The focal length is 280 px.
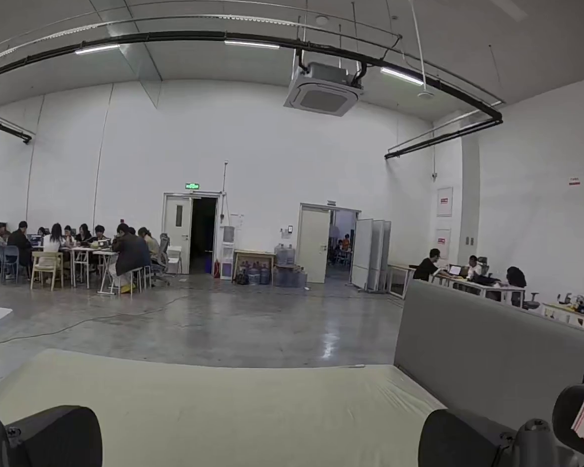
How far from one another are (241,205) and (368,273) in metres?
3.68

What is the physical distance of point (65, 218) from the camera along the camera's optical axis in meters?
6.09

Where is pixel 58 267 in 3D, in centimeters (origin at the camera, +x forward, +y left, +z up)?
(404.3, 432.9, -48.5)

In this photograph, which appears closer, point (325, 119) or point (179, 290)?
point (179, 290)

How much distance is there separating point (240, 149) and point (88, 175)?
13.828 ft

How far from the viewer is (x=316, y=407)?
99.1 cm

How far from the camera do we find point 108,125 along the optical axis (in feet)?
20.96

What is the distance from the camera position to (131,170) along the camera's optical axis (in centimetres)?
657.3

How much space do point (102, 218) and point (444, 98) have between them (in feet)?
32.23

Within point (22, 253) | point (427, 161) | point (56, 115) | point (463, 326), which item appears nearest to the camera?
point (463, 326)

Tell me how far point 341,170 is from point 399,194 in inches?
78.05

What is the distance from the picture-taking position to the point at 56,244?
3911 mm

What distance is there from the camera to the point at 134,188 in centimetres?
659.5

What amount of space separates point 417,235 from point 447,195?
5.167 feet

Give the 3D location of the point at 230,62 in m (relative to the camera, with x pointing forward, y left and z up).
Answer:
(6.265, 1.422, 4.346)

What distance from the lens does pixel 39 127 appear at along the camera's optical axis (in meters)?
5.81

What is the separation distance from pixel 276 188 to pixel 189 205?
231.2 cm

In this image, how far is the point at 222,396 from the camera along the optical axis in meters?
0.99

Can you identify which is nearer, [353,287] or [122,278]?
[122,278]

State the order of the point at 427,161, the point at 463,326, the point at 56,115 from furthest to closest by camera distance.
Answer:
the point at 427,161 > the point at 56,115 > the point at 463,326

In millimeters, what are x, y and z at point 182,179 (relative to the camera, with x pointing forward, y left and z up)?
(6908, 2774, 1446)

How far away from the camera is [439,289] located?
122.7 cm

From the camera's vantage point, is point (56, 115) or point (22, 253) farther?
point (56, 115)
